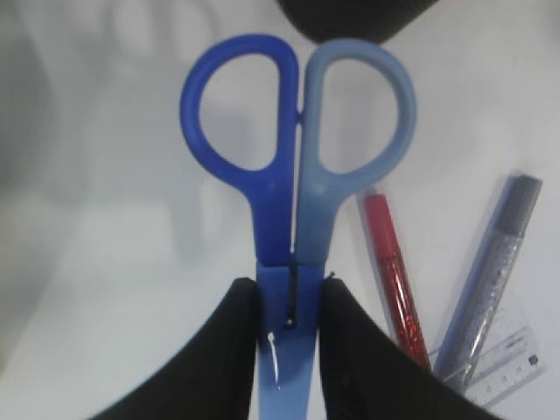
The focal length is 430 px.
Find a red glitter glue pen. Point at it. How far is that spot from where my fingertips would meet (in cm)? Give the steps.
Where the fingertips would meet: at (288, 309), depth ≈ 12.0 cm
Red glitter glue pen: at (381, 235), depth ≈ 22.6 cm
Forward = object depth − fingertip depth = 22.6 − 12.0 = 10.6 cm
Right of the fingertips ≈ 5.1 cm
Down from the fingertips ≈ -1.1 cm
Total distance = √(forward² + right² + down²) = √(10.6² + 5.1² + (-1.1)²) = 11.8 cm
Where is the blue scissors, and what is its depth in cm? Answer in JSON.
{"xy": [290, 276], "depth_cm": 10.9}
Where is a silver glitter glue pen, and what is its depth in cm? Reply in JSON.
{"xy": [464, 341], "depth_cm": 24.0}
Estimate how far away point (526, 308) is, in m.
0.251
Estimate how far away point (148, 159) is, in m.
0.218
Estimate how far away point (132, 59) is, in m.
0.212
